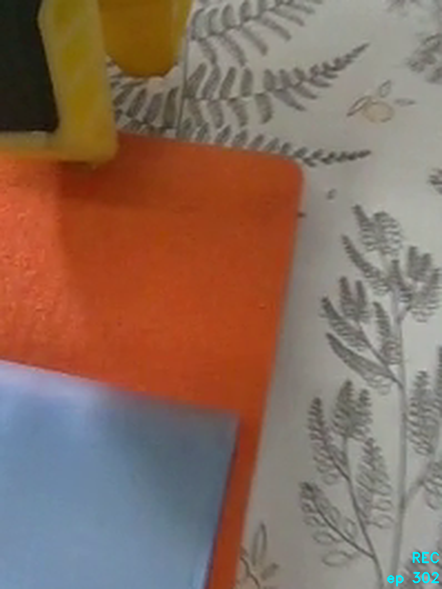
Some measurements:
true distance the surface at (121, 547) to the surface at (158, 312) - 5.3 cm
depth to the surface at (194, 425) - 15.7 cm
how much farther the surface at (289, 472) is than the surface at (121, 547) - 2.6 cm
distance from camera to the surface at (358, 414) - 17.4 cm
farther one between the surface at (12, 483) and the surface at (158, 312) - the surface at (158, 312)
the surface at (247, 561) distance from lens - 15.4 cm
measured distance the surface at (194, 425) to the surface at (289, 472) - 2.2 cm
